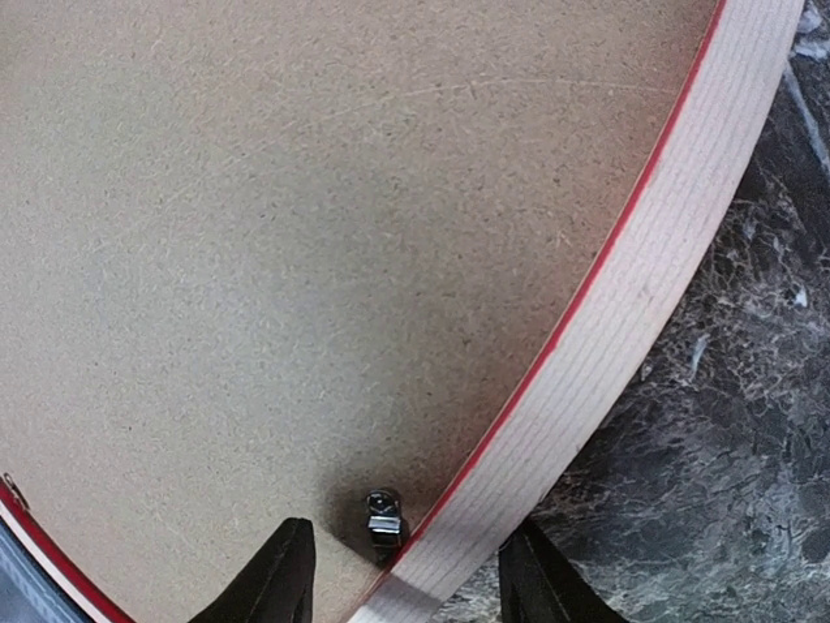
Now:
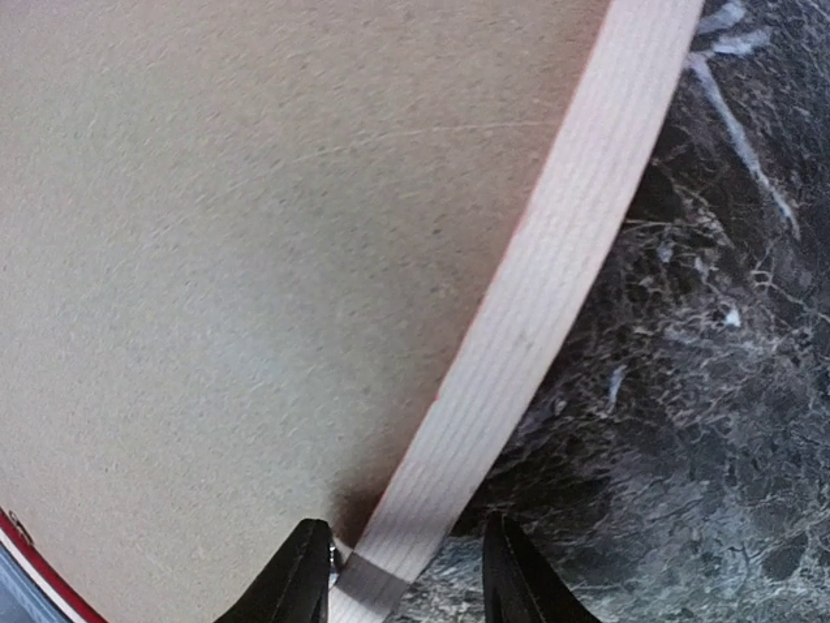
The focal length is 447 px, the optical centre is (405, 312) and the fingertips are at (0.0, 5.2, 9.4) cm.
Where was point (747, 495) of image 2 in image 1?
[798, 473]
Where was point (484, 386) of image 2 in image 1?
[603, 337]
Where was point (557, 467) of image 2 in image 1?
[636, 434]
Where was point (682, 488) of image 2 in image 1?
[744, 461]
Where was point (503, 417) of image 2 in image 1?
[617, 373]
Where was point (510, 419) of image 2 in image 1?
[623, 376]
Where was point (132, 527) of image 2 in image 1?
[153, 493]
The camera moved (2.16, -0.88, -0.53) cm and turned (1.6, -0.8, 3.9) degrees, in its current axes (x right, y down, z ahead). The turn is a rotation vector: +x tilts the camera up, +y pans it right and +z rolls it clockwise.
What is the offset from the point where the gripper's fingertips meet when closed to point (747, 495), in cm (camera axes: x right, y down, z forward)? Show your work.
Same point in image 1: (798, 473)
Lens distortion: too large to triangulate
Depth by eye ≈ 8.4 cm
Right of the camera ≈ 8.7 cm
Down from the camera ≈ 4.7 cm
Offset = (right, down, depth) − fingertips = (8.7, 4.7, 8.4) − (0.0, 5.2, 9.4) = (8.7, -0.5, -1.0) cm
Would the fingertips close on that exact spot? no
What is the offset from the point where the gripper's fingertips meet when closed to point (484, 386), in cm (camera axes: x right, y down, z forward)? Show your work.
Same point in image 1: (603, 337)
Lens distortion: too large to triangulate
Depth by eye ≈ 8.0 cm
Right of the camera = (x − centre x) × depth ÷ focal length = (484 − 405) × 8.0 ÷ 447 = 1.4 cm
Down from the camera = (y − centre y) × depth ÷ focal length = (386 − 312) × 8.0 ÷ 447 = 1.3 cm
Offset = (right, down, depth) − fingertips = (1.4, 1.3, 8.0) − (0.0, 5.2, 9.4) = (1.4, -3.9, -1.4) cm
Would the fingertips close on that exact spot? no
